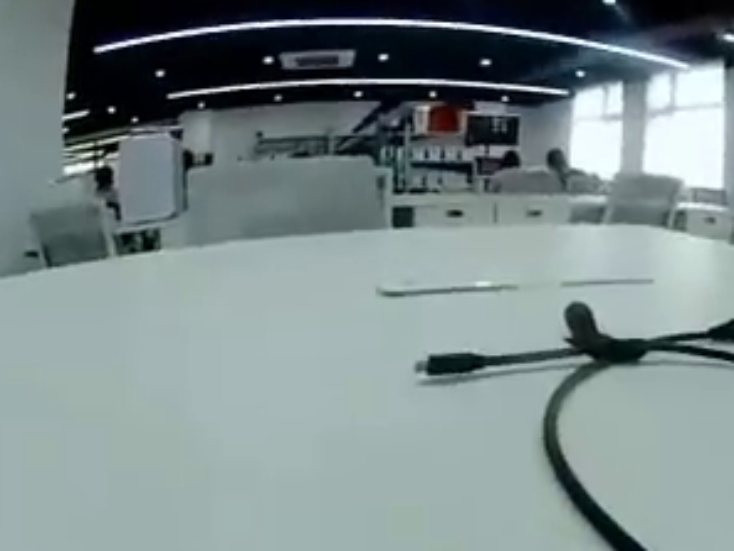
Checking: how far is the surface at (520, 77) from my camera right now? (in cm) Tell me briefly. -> Relative to the camera, the surface at (520, 77) sits at a depth of 598.1 cm.
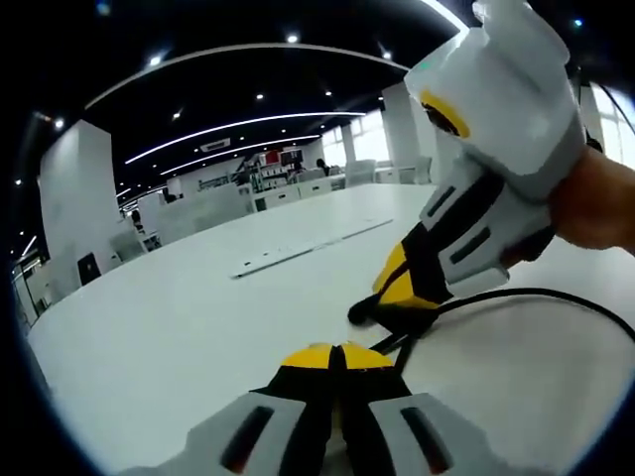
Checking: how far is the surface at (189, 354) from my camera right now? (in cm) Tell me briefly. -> Relative to the camera, the surface at (189, 354) sits at a depth of 12.9 cm.
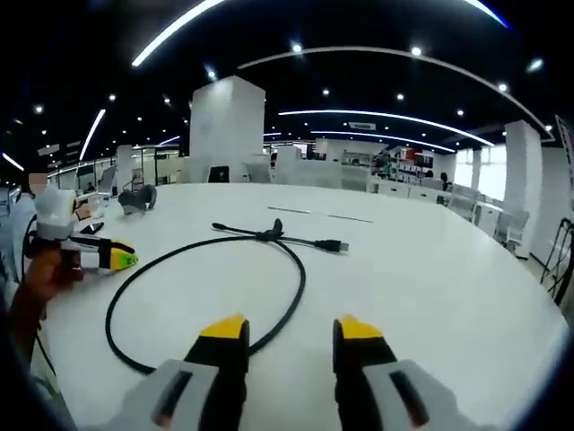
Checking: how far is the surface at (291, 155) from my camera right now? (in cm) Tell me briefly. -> Relative to the camera, the surface at (291, 155) sits at a depth of 242.4 cm.
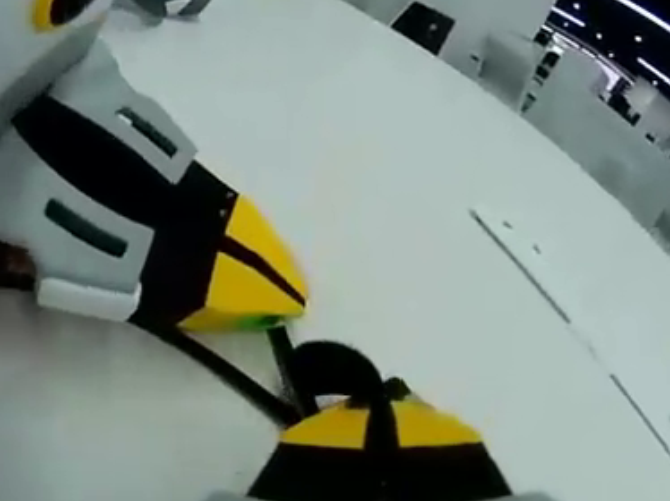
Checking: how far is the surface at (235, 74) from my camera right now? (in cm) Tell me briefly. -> Relative to the camera, the surface at (235, 74) sits at a depth of 31.6 cm.
